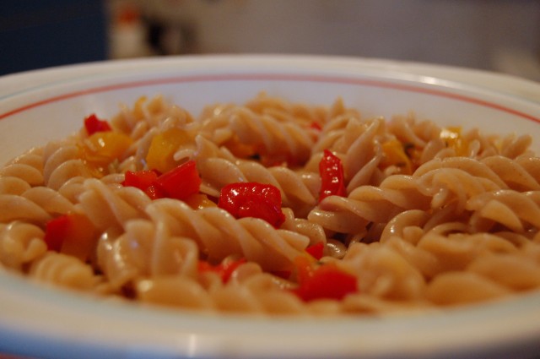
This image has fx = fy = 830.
What is the distance between the camera and the diced yellow pepper at pixel (105, 147)?
(A) 37 mm (B) 71 mm (C) 138 mm (D) 265 mm
D

Is point (51, 106) less than 400 mm away from where the picture was taken?
(A) Yes (B) No
A

Say which is more distant from the camera: point (36, 116) or point (480, 225).
(A) point (36, 116) (B) point (480, 225)
A

